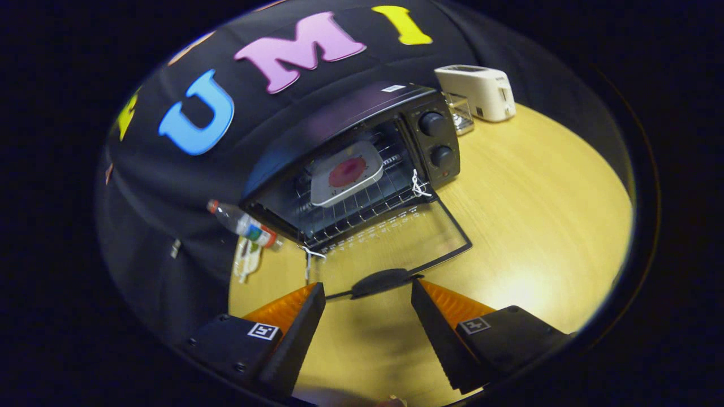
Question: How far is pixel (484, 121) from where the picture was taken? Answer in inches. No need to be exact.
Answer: 15 inches

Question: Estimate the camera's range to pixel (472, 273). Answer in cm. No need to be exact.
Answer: 21 centimeters

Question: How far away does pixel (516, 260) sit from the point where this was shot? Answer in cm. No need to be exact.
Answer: 19 centimeters

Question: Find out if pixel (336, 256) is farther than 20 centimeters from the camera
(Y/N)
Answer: Y

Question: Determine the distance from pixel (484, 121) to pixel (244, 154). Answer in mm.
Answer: 810 millimeters

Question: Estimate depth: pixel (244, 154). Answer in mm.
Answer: 535 millimeters

